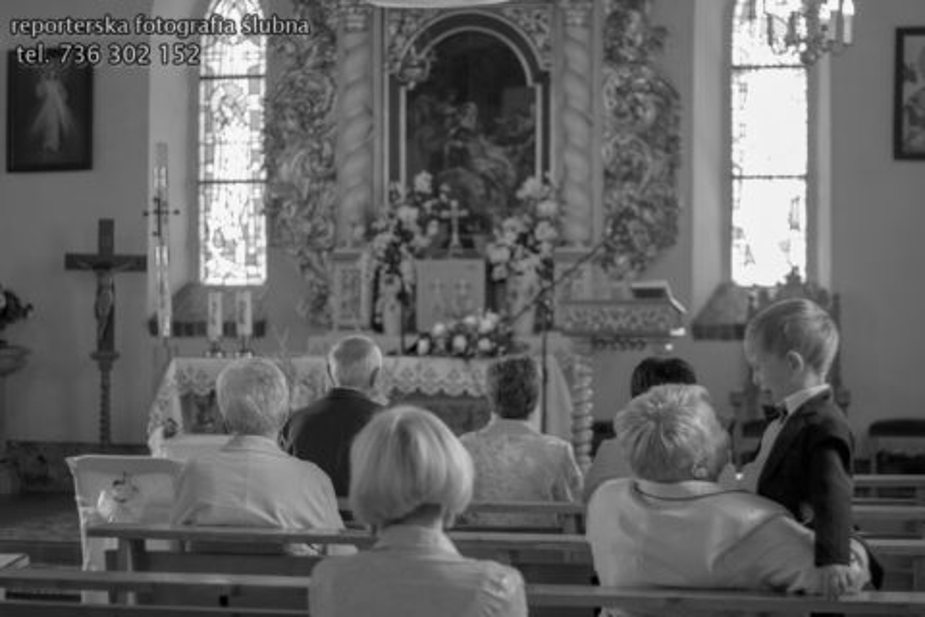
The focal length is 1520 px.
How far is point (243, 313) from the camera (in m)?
11.11
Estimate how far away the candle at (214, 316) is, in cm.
1115.6
